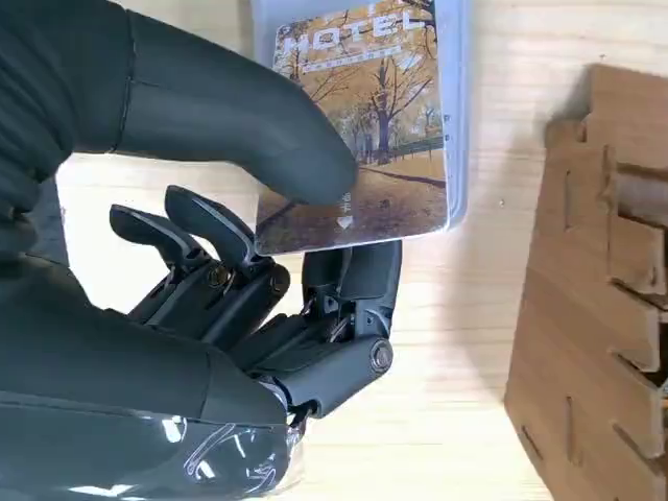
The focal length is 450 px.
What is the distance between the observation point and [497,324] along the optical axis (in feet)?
0.790

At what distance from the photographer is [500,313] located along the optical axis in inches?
9.40

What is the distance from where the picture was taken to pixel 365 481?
10.80 inches

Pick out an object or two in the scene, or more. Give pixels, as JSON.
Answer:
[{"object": "card", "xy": [367, 126]}]

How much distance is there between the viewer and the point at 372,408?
0.258 m

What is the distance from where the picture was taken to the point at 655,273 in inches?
5.73

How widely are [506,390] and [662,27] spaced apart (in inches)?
7.69

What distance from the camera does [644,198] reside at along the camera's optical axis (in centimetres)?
19.4

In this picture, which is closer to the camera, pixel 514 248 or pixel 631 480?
pixel 631 480

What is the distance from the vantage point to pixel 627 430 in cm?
15.3

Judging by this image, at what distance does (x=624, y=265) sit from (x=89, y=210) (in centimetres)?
23.7

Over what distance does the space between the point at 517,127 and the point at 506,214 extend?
0.137ft

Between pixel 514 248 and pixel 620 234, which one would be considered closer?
pixel 620 234

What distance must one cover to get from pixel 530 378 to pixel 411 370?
0.062 metres

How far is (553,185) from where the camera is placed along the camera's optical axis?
0.205 meters

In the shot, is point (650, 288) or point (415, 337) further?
point (415, 337)

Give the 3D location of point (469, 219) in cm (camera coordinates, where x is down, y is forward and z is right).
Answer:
(-1.5, 22.3, 6.8)

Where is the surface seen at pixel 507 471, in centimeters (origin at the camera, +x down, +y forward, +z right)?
(13.6, 27.1, 10.7)
